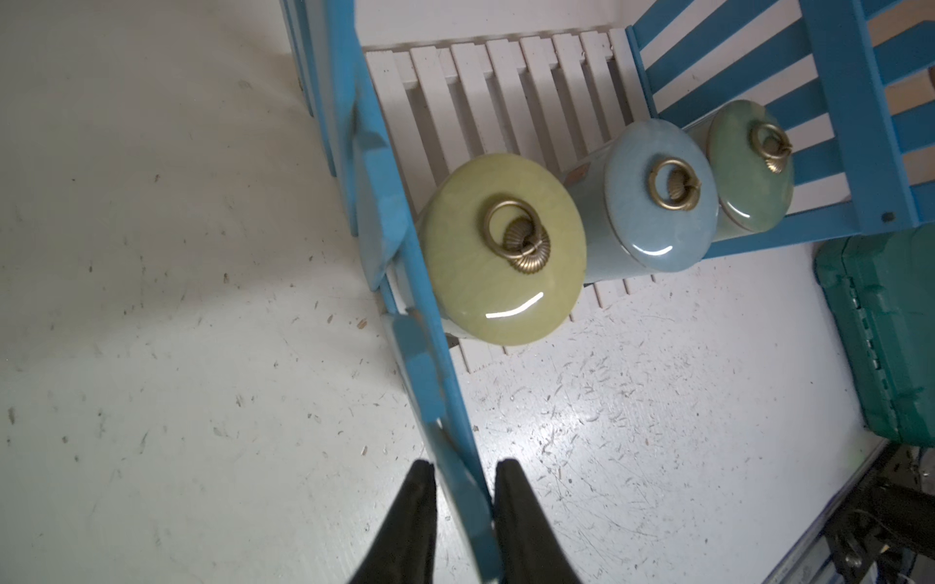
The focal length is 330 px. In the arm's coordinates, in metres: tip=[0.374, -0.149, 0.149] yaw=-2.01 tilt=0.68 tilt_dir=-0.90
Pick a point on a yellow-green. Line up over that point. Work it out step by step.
Yellow-green: pixel (500, 253)
Where the gripper would land: (466, 474)
Gap right in the picture ≈ 0.020 m
Gap up in the picture ≈ 0.067 m
Picture right, in the arm's axes = (cos(yaw), sin(yaw)) = (cos(-2.01), sin(-2.01)) = (-0.425, -0.905)
Picture up, in the arm's axes = (-sin(yaw), cos(yaw)) = (0.905, -0.425)
Move = gap right × picture right + gap up × picture up = 0.020 × (-0.425, -0.905) + 0.067 × (0.905, -0.425) = (0.052, -0.047) m
Goal = tip + move = (0.374, -0.149) + (0.052, -0.047) = (0.426, -0.196) m
Length of the move = √(0.052² + (-0.047)²) = 0.070 m
Already lined up (within 0.02 m)? 0.070 ≥ 0.02, so no
